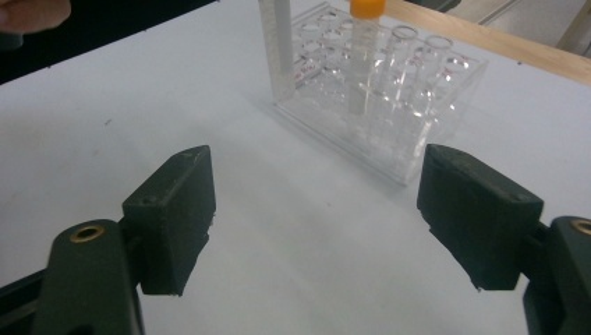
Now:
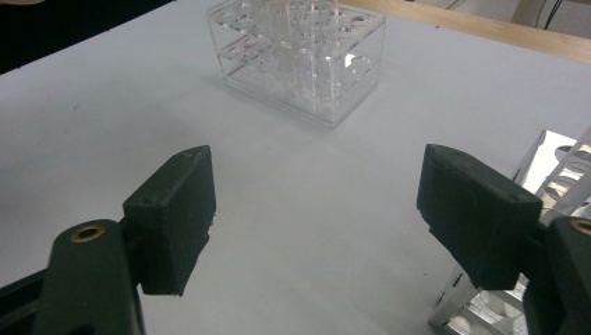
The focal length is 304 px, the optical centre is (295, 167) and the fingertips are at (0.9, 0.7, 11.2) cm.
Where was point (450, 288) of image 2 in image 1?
out of view
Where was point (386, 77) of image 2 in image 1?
[467, 124]
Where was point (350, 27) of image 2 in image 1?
[445, 73]
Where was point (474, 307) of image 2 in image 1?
out of view
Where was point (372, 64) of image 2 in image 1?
[458, 112]
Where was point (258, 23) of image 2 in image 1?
[329, 52]
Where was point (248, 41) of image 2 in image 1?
[313, 69]
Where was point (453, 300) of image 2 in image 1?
out of view
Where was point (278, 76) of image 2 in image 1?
[343, 114]
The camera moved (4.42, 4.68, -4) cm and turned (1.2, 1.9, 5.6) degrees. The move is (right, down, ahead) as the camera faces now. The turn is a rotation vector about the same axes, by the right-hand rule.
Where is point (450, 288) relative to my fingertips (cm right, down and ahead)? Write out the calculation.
In image 1: out of view, so can't triangulate
Depth ≈ 15.4 cm
Right of the camera ≈ 8.0 cm
Down from the camera ≈ 6.2 cm
Offset = (right, down, depth) − fingertips = (8.0, 6.2, 15.4) − (0.9, 0.7, 11.2) = (7.1, 5.5, 4.2) cm
Between the fingers? no
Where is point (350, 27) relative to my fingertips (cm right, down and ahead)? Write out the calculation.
In image 1: (445, 73)
Lens distortion: small
Corrected for the turn = (445, 73) rotated by (-1.2, -1.9, -5.6) degrees = (422, 68)
Parallax in x = 422 − 350 = 72 px
Pixels from centre = 422 − 295 = 127 px
Depth = (focal length × move right − pixels from centre × move ahead) / parallax = (304 × 4.42 − 127 × (-4)) / 72 = (1343.68 − (-508)) / 72 = 1851.68 / 72 = 25.7 cm
Right of the camera = (x − centre x) × depth / focal length = (350 − 295) × 25.7 / 304 = 4.6 cm
Down from the camera = (y − centre y) × depth / focal length = (27 − 167) × 25.7 / 304 = -11.8 cm
Offset = (right, down, depth) − fingertips = (4.6, -11.8, 25.7) − (0.9, 0.7, 11.2) = (3.7, -12.5, 14.5) cm
Between the fingers? no
